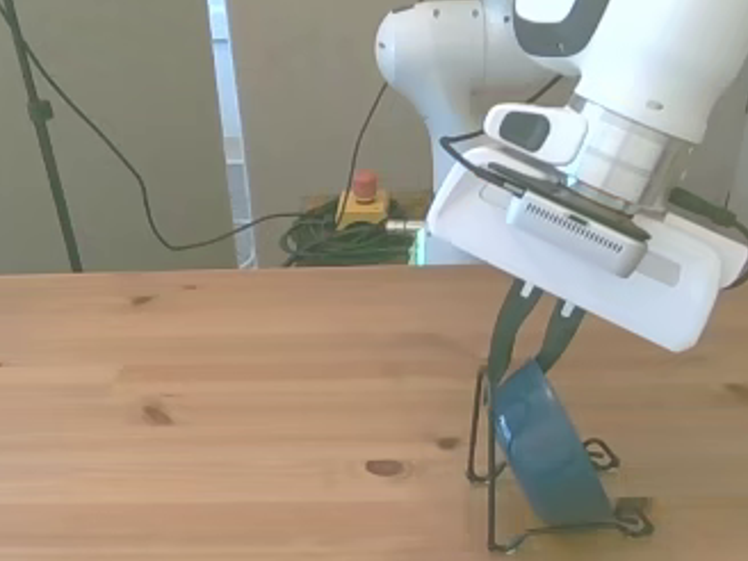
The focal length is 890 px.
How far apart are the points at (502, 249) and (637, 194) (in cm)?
9.8
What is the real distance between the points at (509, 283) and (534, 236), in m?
0.040
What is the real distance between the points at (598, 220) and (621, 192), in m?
0.034
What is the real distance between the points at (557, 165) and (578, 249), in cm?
6.2
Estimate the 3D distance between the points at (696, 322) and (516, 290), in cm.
11.9
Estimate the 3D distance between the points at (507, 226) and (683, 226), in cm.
11.2
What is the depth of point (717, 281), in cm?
56.6
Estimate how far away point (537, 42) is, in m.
0.597
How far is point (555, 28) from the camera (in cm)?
57.3
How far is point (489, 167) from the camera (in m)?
0.601
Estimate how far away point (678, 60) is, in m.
0.521
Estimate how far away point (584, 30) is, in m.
0.562
